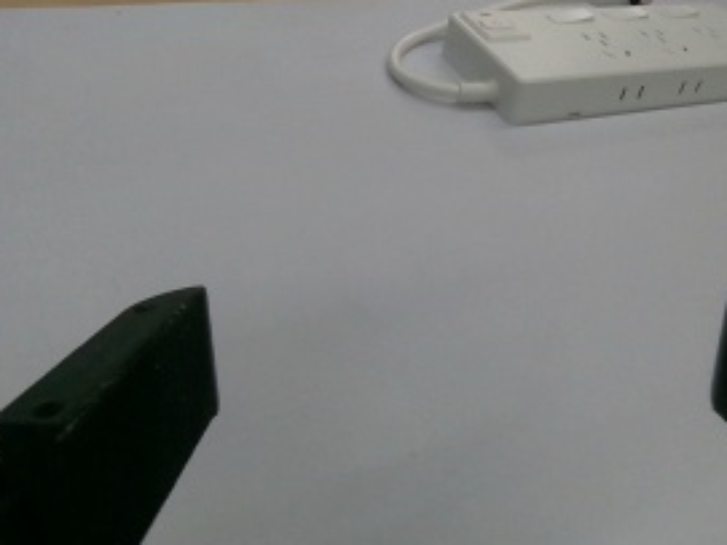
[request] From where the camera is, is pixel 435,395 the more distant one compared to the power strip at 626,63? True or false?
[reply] false
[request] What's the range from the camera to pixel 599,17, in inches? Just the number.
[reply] 14.0
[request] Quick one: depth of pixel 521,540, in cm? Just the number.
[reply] 15.1
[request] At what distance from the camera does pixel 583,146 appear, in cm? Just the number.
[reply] 29.6
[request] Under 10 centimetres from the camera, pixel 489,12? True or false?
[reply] false
